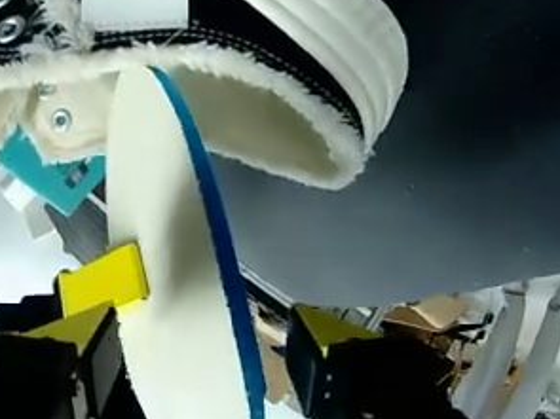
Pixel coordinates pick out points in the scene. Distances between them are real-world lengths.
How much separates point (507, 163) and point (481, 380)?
1.67 metres

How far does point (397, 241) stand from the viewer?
0.28m

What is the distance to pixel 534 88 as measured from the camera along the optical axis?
0.369ft

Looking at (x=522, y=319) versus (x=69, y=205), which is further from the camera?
(x=522, y=319)

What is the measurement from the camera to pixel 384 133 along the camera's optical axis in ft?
0.61

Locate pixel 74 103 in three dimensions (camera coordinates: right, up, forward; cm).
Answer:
(-9.1, 4.7, 15.7)

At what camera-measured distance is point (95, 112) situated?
0.16m

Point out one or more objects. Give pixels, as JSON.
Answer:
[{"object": "insole", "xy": [181, 220]}]

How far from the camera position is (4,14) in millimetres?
95

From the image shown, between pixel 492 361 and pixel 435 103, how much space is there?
1726 millimetres

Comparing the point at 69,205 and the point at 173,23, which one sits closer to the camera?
the point at 173,23

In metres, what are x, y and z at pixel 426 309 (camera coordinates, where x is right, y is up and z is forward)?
(0.710, -0.488, 1.788)

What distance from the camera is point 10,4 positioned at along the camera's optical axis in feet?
0.31

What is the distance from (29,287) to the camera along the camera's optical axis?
3103mm

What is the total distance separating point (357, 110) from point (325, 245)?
261 millimetres

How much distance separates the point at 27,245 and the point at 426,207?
3.79 metres

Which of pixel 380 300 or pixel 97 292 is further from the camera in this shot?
pixel 380 300

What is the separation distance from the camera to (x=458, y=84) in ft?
0.44
